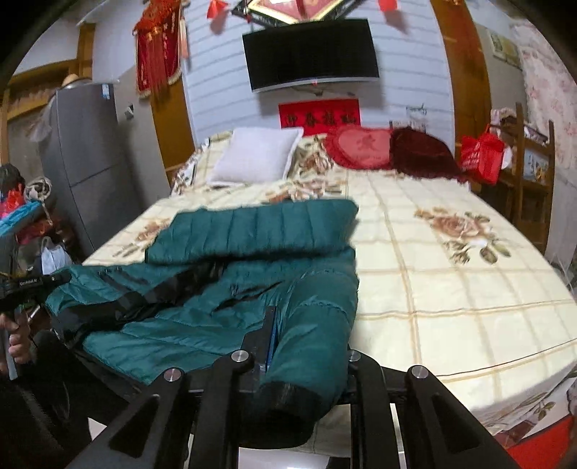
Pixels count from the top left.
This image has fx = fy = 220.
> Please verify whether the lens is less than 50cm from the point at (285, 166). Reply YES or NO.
NO.
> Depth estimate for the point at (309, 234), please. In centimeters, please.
Around 32.7cm.
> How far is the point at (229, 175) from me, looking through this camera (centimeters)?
The camera is 98.2cm from the point at (229, 175).
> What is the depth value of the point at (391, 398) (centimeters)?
Roughly 6.3cm from the viewpoint.
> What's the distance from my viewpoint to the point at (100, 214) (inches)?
It's about 40.4in away.
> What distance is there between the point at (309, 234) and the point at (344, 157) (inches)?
Roughly 38.2in.
